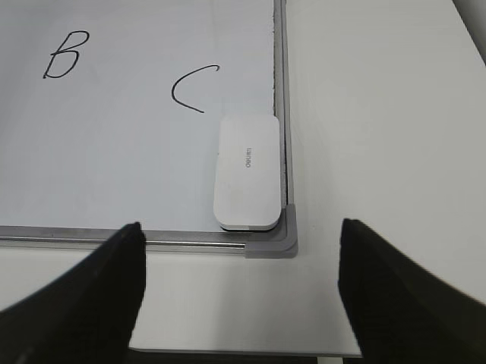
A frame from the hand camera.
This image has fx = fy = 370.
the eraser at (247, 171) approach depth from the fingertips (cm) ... 22
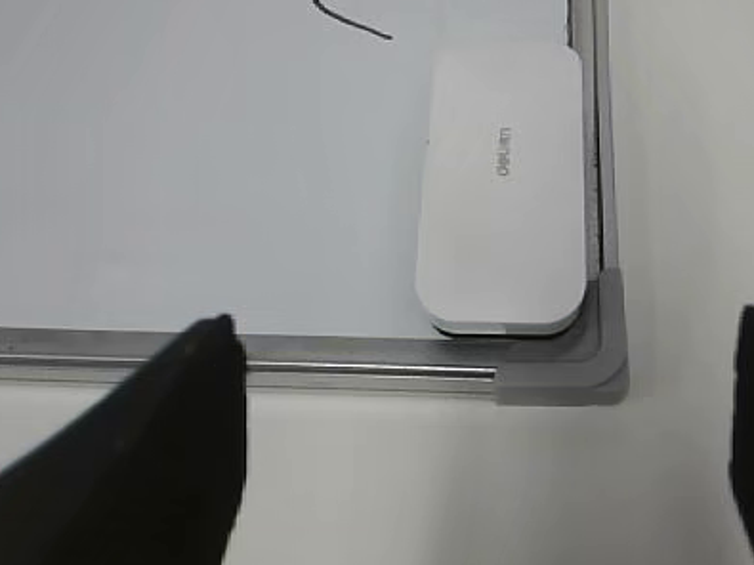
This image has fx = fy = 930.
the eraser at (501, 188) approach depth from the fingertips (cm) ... 22
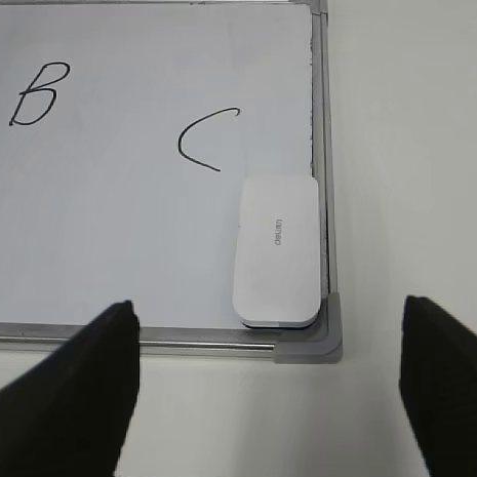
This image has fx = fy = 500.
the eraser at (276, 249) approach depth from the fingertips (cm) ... 23
